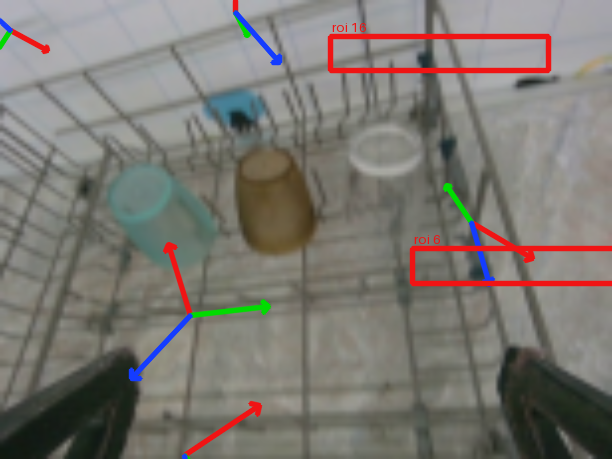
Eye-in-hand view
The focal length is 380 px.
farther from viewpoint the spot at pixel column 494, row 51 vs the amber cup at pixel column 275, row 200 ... the spot at pixel column 494, row 51
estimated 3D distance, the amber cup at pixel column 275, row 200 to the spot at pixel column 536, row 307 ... 19.7cm
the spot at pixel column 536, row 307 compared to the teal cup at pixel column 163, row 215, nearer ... the spot at pixel column 536, row 307
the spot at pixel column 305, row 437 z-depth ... 31.7cm
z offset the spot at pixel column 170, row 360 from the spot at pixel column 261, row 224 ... 6.7cm
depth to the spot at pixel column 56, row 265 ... 50.4cm
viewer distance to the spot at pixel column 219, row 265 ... 43.1cm
